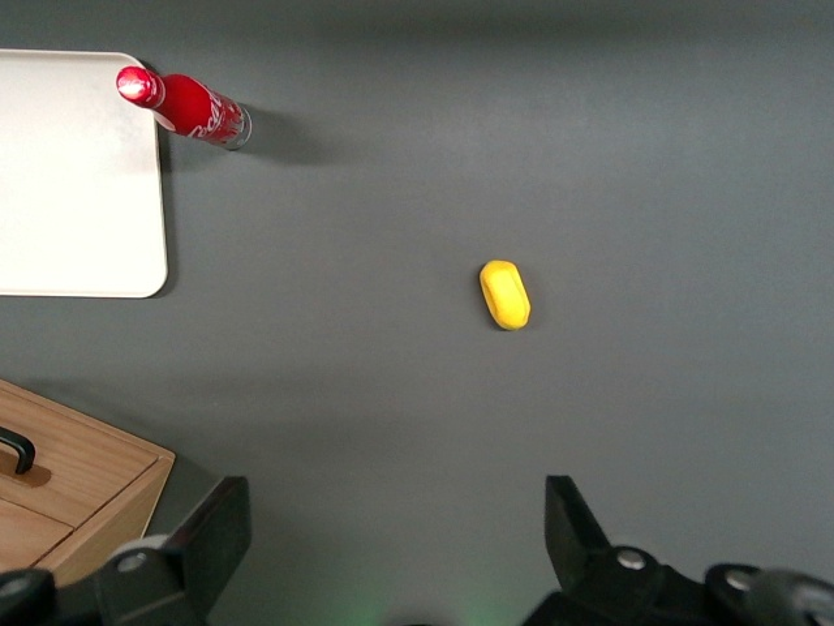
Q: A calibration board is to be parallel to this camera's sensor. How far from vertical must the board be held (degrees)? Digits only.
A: 79
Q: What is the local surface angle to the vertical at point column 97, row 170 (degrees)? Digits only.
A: 89
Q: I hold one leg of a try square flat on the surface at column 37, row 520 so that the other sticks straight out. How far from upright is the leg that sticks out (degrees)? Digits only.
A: 90
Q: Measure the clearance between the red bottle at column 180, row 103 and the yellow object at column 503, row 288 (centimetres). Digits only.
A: 29.1
